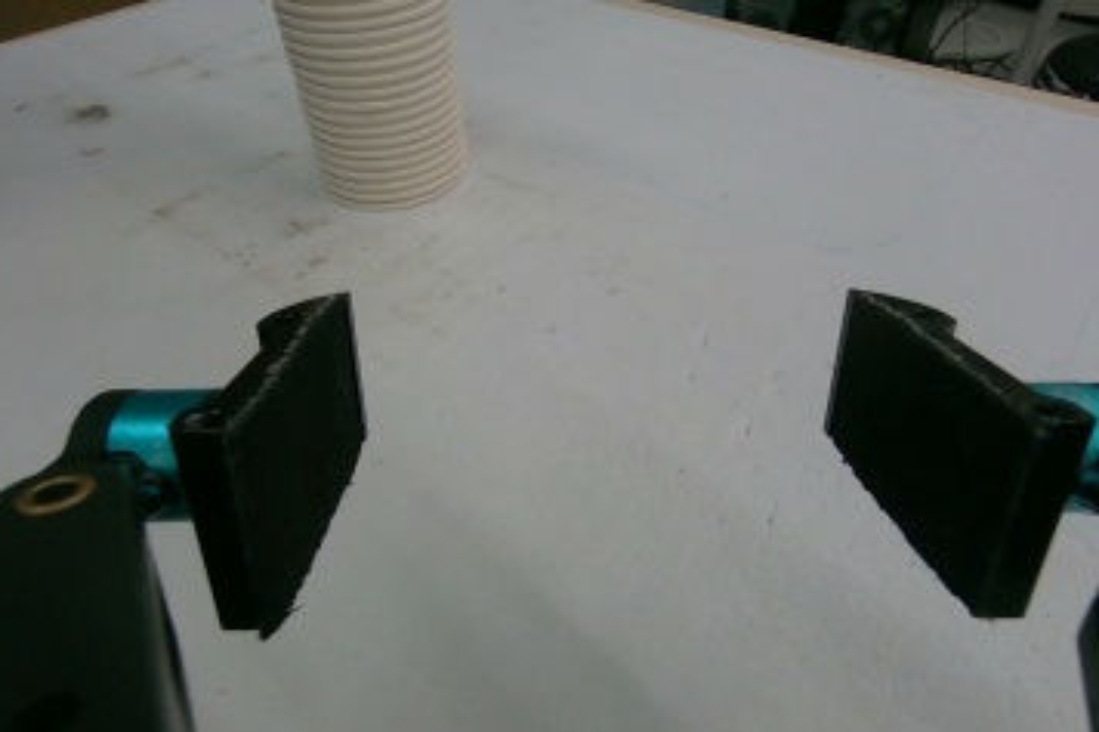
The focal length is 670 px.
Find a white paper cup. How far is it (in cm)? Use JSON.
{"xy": [368, 47], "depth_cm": 26.6}
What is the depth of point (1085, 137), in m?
0.339
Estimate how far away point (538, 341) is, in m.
0.246
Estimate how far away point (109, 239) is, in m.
0.305
